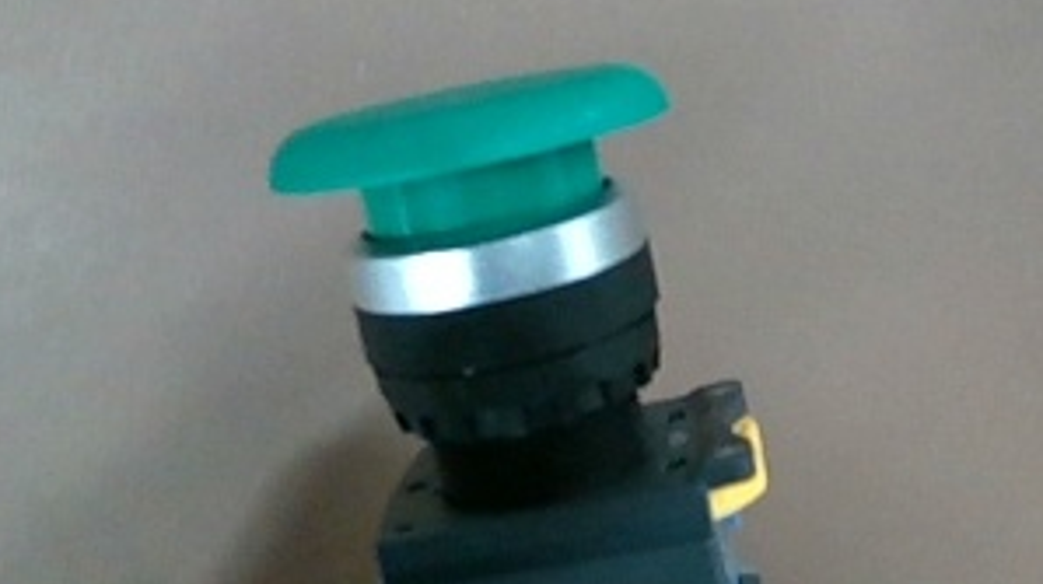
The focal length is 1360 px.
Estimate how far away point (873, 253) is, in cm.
35.4
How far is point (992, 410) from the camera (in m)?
0.37
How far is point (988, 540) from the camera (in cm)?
37.7
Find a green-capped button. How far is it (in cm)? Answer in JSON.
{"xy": [495, 159], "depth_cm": 12.6}
